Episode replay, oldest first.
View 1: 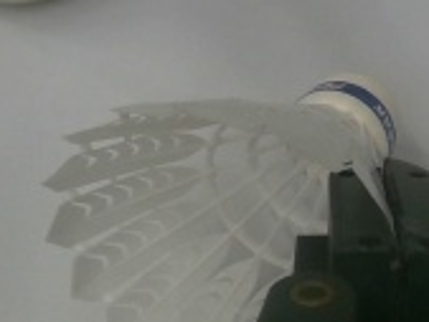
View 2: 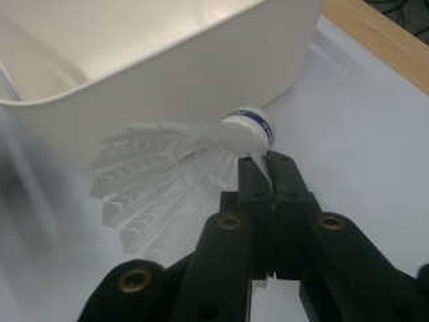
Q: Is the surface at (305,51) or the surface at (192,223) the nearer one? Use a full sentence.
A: The surface at (305,51) and the surface at (192,223) differ in depth, and the closer of them is the surface at (192,223).
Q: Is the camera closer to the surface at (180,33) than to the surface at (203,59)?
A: no
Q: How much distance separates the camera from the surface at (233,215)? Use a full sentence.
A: The photo places the surface at (233,215) at a depth of 7.6 cm.
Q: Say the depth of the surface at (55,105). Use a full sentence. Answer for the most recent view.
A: The surface at (55,105) has a depth from the camera of 14.7 cm.
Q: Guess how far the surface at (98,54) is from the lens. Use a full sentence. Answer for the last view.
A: The camera is separated from the surface at (98,54) by 33.9 cm.
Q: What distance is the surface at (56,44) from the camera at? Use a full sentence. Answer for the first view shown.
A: Seen from the camera, the surface at (56,44) lies at a depth of 19.5 cm.
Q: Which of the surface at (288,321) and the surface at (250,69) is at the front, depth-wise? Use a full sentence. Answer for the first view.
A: The nearer to the camera, of the surface at (288,321) and the surface at (250,69), is the surface at (288,321).
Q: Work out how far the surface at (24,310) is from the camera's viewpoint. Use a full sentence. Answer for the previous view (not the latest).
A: The photo places the surface at (24,310) at a depth of 16.3 cm.
